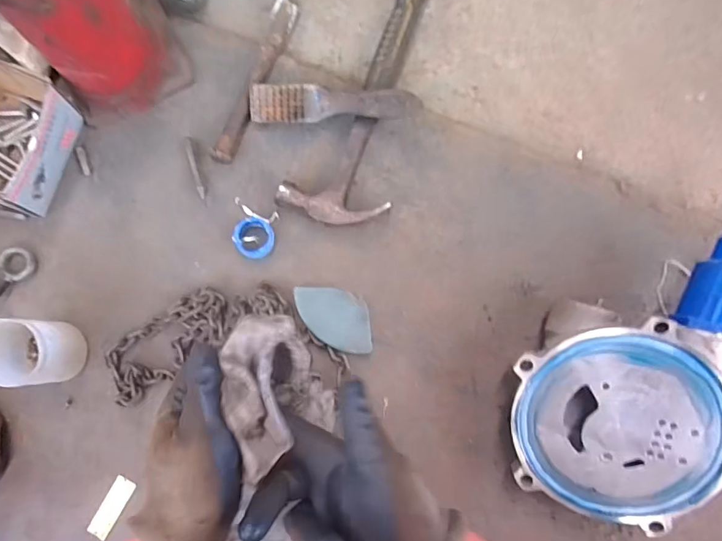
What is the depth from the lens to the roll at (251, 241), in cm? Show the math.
Edge pixels: (231, 238), (275, 238)
Real span across the view ≈ 5.4 cm
Span in pixels = 275 - 231 = 44 px
Focal length ≈ 470 px
Depth = focal length · real span / span in pixels = 470 · 5.4 / 44 = 57.7 cm
